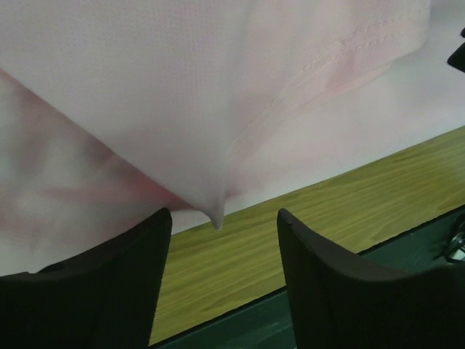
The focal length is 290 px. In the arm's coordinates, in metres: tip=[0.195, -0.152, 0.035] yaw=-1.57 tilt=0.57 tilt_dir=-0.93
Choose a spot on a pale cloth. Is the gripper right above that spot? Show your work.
Pale cloth: at (204, 91)
Where the gripper would land: (205, 191)
Offset right in the image ~ 0.000 m
Offset up in the image ~ 0.060 m
Image right, in the arm's axes = (cos(yaw), sin(yaw)) = (cos(-1.57), sin(-1.57)) = (0.001, -1.000)
Image up, in the arm's axes = (-sin(yaw), cos(yaw)) = (1.000, 0.001)
Move = offset right * image right + offset up * image up = 0.000 * (0.001, -1.000) + 0.060 * (1.000, 0.001) = (0.060, 0.000) m
Target = tip + move = (0.195, -0.152) + (0.060, 0.000) = (0.255, -0.152) m
Distance to move = sqrt(0.060**2 + 0.000**2) = 0.060 m
Lined up (within 0.02 m)? 0.060 >= 0.02, so no
